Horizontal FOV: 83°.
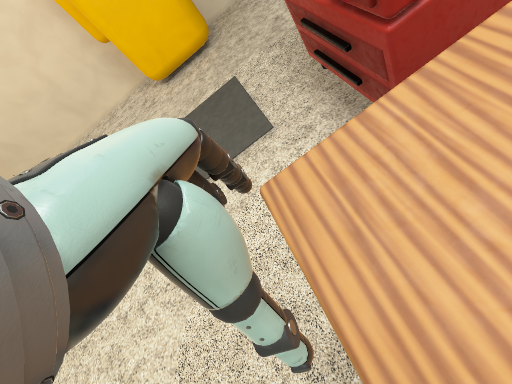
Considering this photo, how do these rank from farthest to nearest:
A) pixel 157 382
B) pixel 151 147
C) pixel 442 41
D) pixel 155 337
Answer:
1. pixel 155 337
2. pixel 157 382
3. pixel 442 41
4. pixel 151 147

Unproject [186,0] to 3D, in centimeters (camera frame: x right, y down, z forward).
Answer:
(-64.7, -178.2, 271.7)

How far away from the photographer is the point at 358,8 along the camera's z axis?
1.101 meters

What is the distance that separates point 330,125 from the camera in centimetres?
169.5

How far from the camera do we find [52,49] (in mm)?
2983

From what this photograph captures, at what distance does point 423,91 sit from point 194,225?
0.534 m

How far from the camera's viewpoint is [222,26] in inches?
123.33

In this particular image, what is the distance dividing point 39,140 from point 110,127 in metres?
0.959

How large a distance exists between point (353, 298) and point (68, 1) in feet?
11.189

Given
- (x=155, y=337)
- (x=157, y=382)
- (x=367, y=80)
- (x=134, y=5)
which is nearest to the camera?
(x=367, y=80)

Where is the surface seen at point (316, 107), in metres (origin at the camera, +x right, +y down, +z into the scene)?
(0.378, -0.528, 1.824)

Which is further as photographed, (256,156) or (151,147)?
(256,156)

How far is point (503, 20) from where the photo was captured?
47.9 cm

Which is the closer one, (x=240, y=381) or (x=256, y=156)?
(x=240, y=381)

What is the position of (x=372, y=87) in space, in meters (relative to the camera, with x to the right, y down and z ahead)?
(0.543, -0.487, 1.362)

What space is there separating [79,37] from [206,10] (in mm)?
1354

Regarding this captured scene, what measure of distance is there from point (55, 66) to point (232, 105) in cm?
219.7

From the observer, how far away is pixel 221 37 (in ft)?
9.887

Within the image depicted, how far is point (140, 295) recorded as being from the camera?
1.817 m

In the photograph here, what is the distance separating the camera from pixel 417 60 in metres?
1.094

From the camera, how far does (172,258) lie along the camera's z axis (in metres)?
0.088

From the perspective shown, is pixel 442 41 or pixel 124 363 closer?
pixel 442 41

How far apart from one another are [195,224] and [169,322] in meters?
1.734
